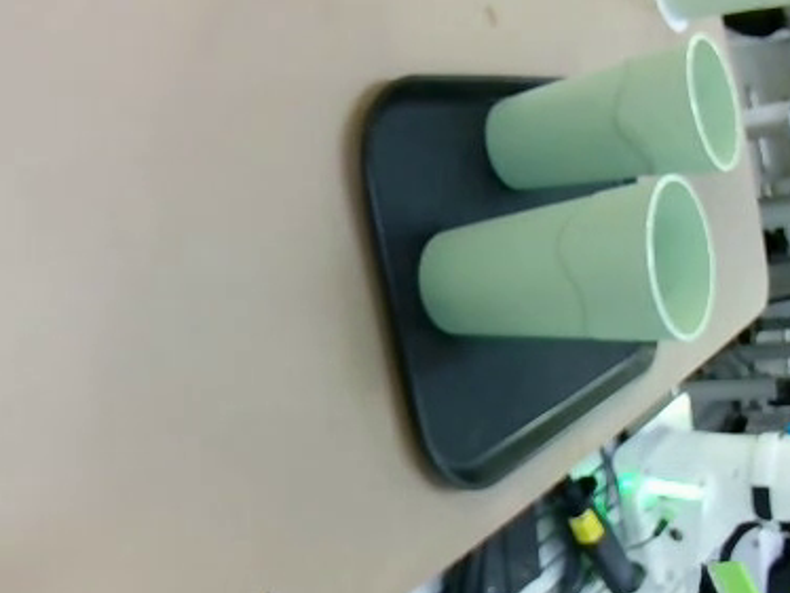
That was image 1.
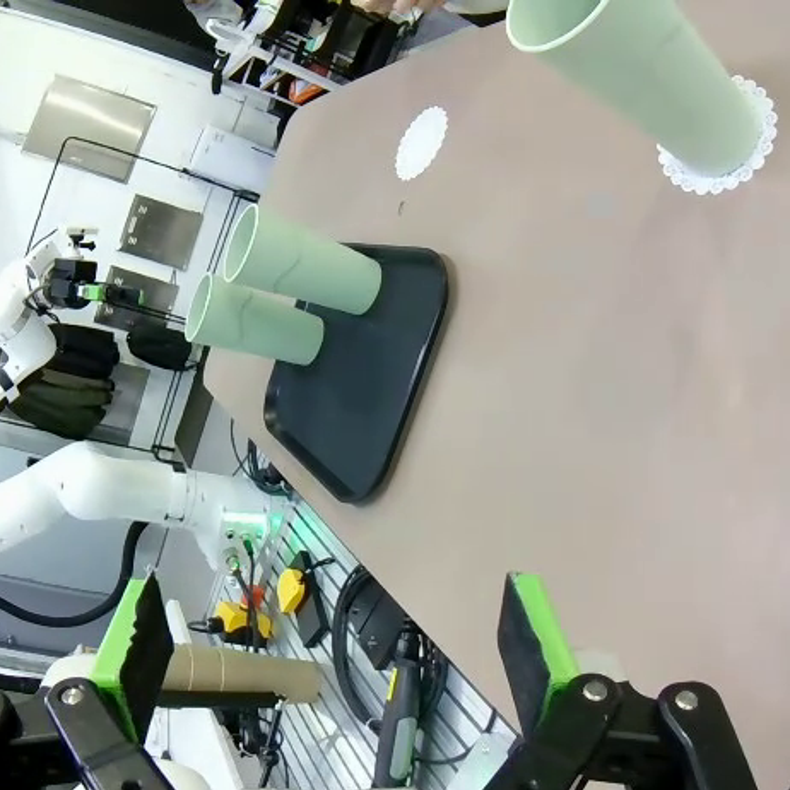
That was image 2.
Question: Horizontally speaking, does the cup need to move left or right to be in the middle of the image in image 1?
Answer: left

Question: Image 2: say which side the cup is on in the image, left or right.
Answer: left

